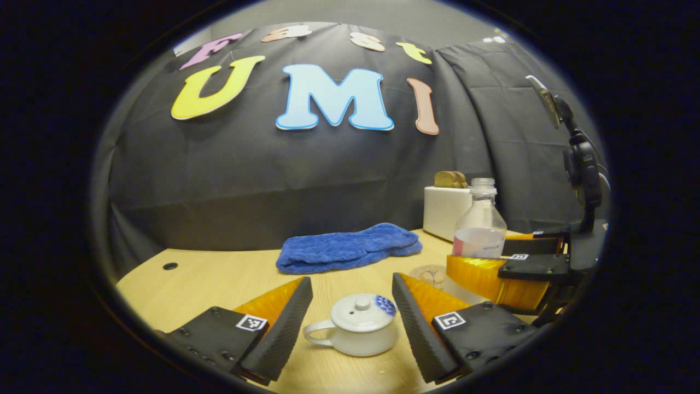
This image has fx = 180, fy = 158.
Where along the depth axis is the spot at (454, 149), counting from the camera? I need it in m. 0.666 m or so.
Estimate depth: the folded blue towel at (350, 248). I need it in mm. Somewhere near 401 mm.
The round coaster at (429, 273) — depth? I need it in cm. 28.7 cm.
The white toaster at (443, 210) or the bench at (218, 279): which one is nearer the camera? The bench is nearer.
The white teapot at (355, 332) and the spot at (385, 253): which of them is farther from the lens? My answer is the spot at (385, 253).
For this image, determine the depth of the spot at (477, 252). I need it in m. About 0.132 m.
